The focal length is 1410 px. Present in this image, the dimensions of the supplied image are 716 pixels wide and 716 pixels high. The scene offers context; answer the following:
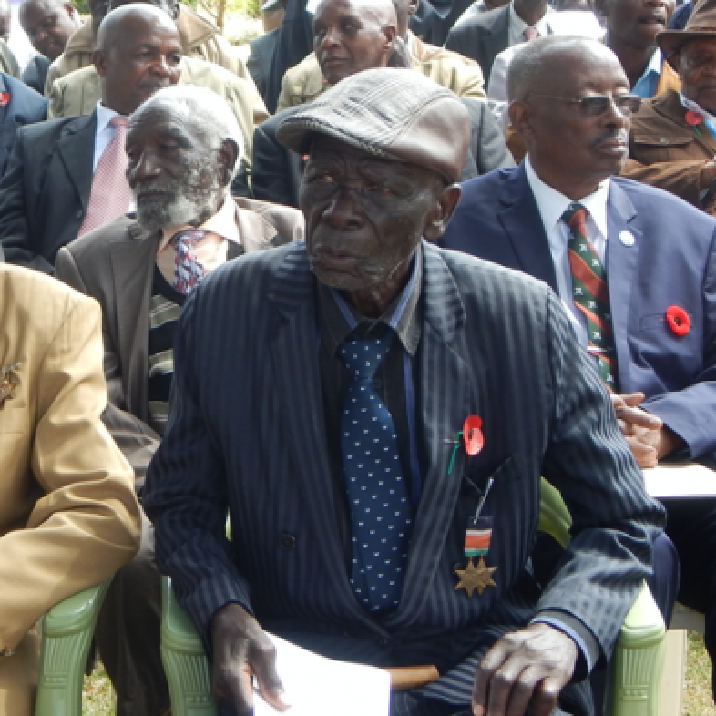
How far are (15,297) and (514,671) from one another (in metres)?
1.39

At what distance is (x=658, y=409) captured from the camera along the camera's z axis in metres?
3.49

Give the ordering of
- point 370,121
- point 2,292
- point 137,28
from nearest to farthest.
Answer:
point 370,121
point 2,292
point 137,28

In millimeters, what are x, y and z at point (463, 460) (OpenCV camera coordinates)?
(205, 198, 2760)

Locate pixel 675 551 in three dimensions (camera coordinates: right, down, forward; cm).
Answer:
(74, 45, 336)

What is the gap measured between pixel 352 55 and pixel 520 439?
10.3 feet

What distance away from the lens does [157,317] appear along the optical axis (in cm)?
383

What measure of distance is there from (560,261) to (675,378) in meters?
0.44

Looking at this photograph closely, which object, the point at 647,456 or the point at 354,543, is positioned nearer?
the point at 354,543

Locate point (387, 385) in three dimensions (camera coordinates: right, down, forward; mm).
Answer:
(58, 54, 2812)

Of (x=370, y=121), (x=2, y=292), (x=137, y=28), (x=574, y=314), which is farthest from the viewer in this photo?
(x=137, y=28)

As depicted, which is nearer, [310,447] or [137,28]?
[310,447]

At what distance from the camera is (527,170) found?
3.96 metres

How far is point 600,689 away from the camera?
9.64 feet

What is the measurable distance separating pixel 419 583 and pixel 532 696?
0.30m

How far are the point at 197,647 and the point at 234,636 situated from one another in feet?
0.44

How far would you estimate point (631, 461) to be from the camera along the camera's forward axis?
2.88 meters

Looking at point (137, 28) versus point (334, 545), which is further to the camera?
point (137, 28)

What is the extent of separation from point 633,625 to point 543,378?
50 cm

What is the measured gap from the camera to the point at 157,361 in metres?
3.80

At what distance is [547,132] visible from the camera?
392 centimetres

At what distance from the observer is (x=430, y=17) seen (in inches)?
316

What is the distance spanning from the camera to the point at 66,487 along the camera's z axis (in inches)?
118
